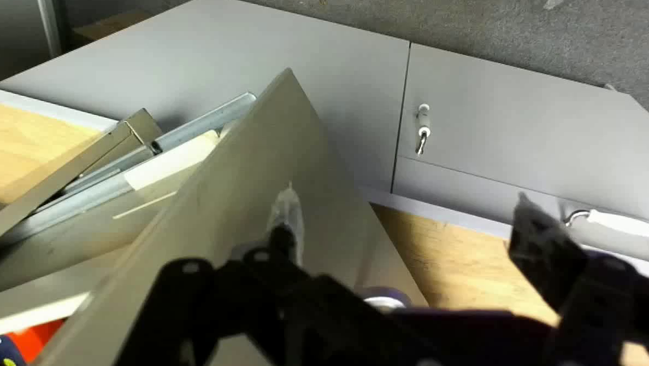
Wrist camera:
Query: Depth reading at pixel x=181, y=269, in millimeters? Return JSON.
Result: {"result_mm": 112}
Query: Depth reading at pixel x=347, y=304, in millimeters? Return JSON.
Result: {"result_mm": 93}
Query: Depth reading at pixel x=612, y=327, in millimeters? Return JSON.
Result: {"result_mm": 84}
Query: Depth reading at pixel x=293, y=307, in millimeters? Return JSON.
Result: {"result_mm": 92}
